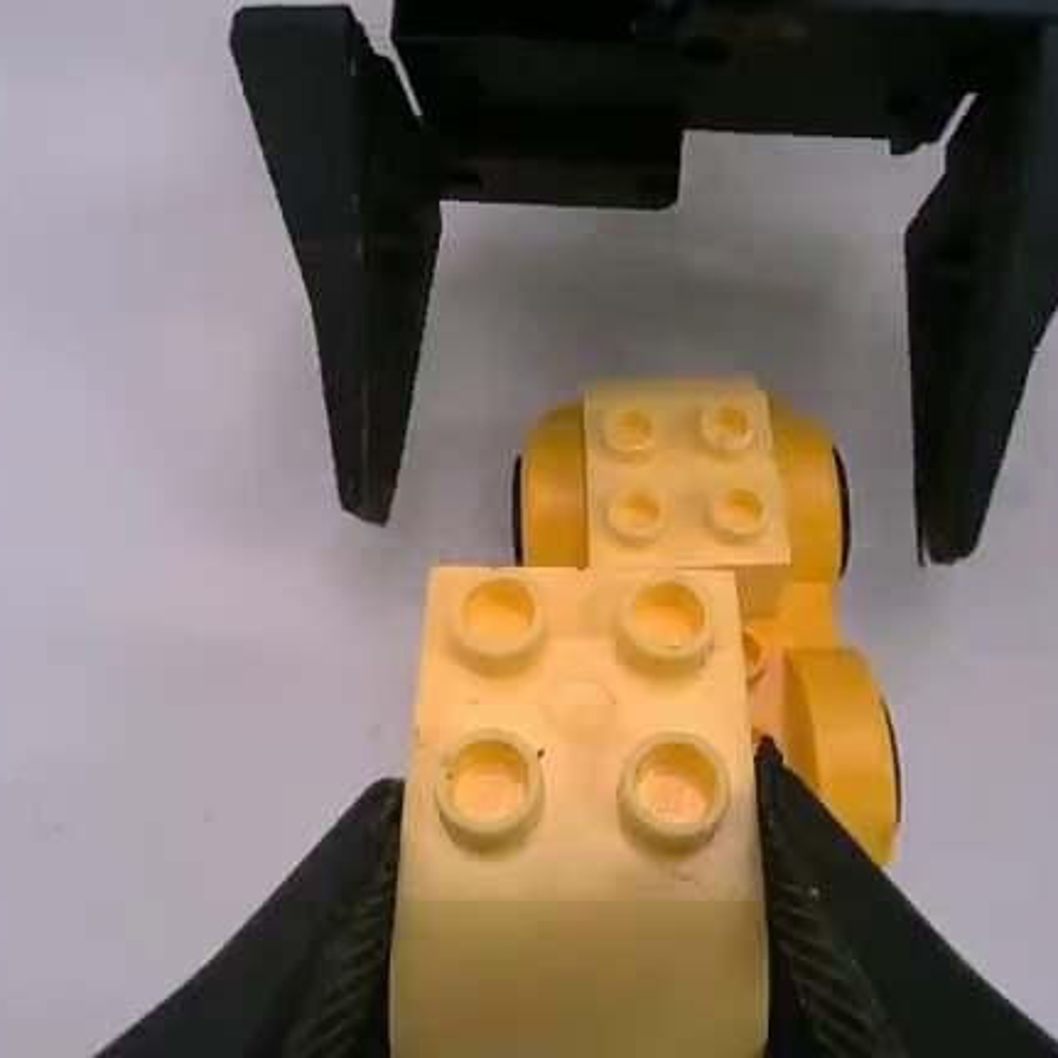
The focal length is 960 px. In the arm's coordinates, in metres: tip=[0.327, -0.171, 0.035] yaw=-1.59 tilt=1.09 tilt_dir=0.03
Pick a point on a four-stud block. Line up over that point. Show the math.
Four-stud block: at (580, 786)
Going straight down, the gripper lands at: (583, 825)
Gap right in the picture ~ 0.000 m
Gap up in the picture ~ 0.001 m
Picture right, in the arm's axes = (cos(yaw), sin(yaw)) = (cos(-1.59), sin(-1.59)) = (-0.019, -1.000)
Picture up, in the arm's axes = (-sin(yaw), cos(yaw)) = (1.000, -0.019)
Move = gap right * picture right + gap up * picture up = 0.000 * (-0.019, -1.000) + 0.001 * (1.000, -0.019) = (0.001, 0.000) m
Target = tip + move = (0.327, -0.171) + (0.001, 0.000) = (0.328, -0.171) m
Distance to move = sqrt(0.001**2 + 0.000**2) = 0.001 m
Lined up to begin with (within 0.02 m)? 0.001 < 0.02, so yes
